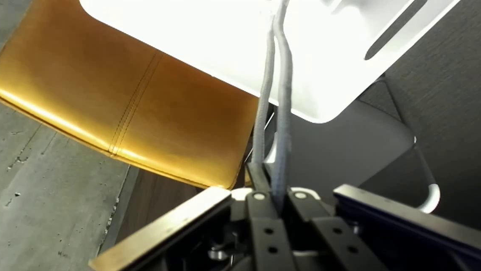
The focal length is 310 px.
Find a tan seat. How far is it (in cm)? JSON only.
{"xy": [78, 75], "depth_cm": 42.6}
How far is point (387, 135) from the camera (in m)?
0.994
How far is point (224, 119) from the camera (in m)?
0.490
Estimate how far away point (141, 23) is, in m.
0.425
